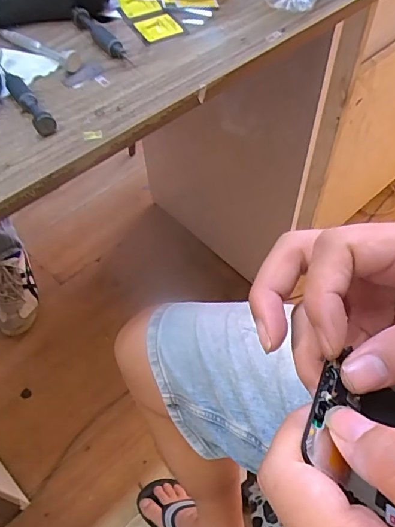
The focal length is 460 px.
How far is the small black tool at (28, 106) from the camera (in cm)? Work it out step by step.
Edges: (3, 69), (52, 135)
Real size across the view ≈ 7.3 cm
Apparent size = √((52 - 3)² + (135 - 69)²) = 82 px
Distance from the camera = focal length · real size / apparent size = 460 · 7.3 / 82 = 41.0 cm
